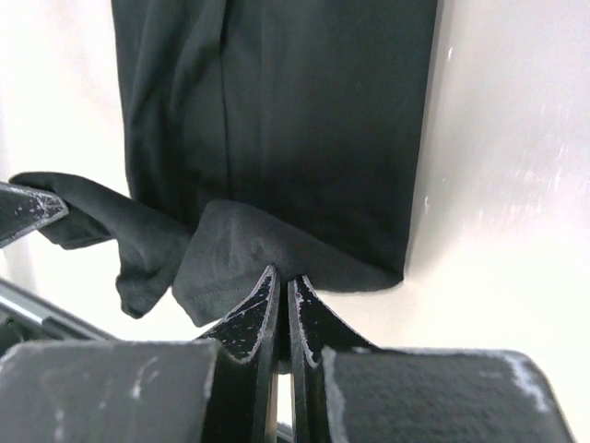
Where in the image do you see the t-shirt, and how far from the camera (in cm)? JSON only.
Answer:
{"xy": [295, 121], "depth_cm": 24.4}

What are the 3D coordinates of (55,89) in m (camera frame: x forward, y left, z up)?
(0.352, 0.236, 0.132)

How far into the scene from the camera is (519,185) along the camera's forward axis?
0.200m

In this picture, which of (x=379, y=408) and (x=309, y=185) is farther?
(x=309, y=185)

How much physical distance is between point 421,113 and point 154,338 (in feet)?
1.156

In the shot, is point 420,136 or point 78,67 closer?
point 420,136

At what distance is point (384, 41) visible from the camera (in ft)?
0.673

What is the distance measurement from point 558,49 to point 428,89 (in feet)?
0.203

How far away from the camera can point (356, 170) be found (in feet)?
0.773

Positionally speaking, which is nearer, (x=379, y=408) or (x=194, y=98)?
(x=379, y=408)

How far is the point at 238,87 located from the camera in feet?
0.836

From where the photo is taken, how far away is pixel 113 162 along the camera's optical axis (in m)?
0.344

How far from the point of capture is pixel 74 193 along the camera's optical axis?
0.705 ft

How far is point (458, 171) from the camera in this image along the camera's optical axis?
0.695ft

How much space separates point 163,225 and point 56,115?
0.255 m

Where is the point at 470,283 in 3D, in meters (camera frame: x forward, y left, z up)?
(0.228, -0.112, -0.038)

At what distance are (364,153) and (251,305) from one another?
0.157 meters

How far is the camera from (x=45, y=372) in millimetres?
32
